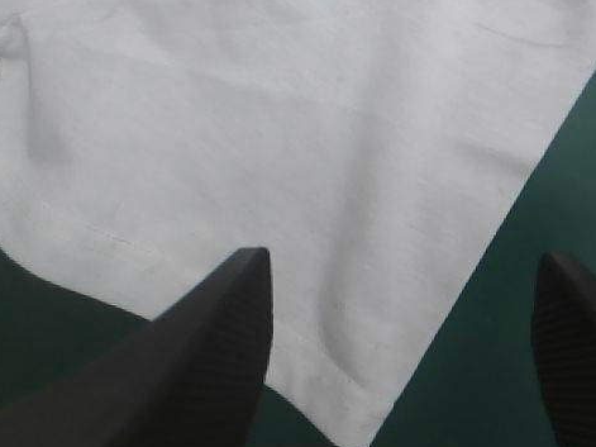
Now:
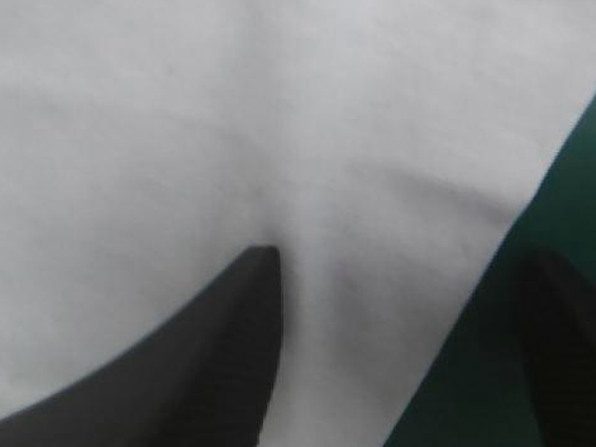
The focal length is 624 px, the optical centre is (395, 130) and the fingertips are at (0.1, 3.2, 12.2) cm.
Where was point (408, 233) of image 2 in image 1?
[468, 180]
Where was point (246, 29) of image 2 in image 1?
[385, 58]
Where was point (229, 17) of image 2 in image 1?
[377, 51]
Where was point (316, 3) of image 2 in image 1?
[426, 46]
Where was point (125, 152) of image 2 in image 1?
[306, 127]
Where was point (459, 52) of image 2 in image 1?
[502, 75]
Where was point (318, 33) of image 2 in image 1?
[425, 62]
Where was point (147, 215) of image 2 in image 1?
[314, 166]
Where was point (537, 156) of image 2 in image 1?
[543, 135]
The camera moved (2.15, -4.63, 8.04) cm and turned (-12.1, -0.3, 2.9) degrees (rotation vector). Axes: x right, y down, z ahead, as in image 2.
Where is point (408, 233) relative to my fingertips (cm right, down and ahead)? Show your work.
In image 1: (468, 180)
Lens distortion: small
Without the rotation = (468, 180) rotated by (12.1, 0.3, -2.9) degrees = (471, 44)
Disparity in y = 44 − 233 = -189 px
Pixels from centre = 44 − 130 = -86 px
Depth = (focal length × move down − pixels from centre × move ahead) / disparity = (624 × (-4.63) − (-86) × 8.04) / (-189) = (-2889.12 − (-691.44)) / (-189) = -2197.68 / (-189) = 11.6 cm
Right of the camera = (x − centre x) × depth / focal length = (408 − 395) × 11.6 / 624 = 0.2 cm
Down from the camera = (y − centre y) × depth / focal length = (233 − 130) × 11.6 / 624 = 1.9 cm
From the fingertips = (right, down, depth) − fingertips = (0.2, 1.9, 11.6) − (0.1, 3.2, 12.2) = (0.1, -1.3, -0.6) cm
Between the fingers? maybe
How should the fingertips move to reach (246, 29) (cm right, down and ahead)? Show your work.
In image 1: (385, 58)
Lens distortion: small
Without the rotation = (385, 58) rotated by (12.1, 0.3, -2.9) degrees = (381, -80)
Disparity in x = 381 − 246 = 135 px
Pixels from centre = 381 − 395 = -14 px
Depth = (focal length × move right − pixels from centre × move ahead) / disparity = (624 × 2.15 − (-14) × 8.04) / 135 = (1341.6 − (-112.56)) / 135 = 1454.16 / 135 = 10.8 cm
Right of the camera = (x − centre x) × depth / focal length = (246 − 395) × 10.8 / 624 = -2.6 cm
Down from the camera = (y − centre y) × depth / focal length = (29 − 130) × 10.8 / 624 = -1.7 cm
From the fingertips = (right, down, depth) − fingertips = (-2.6, -1.7, 10.8) − (0.1, 3.2, 12.2) = (-2.7, -4.9, -1.4) cm
Between the fingers? no
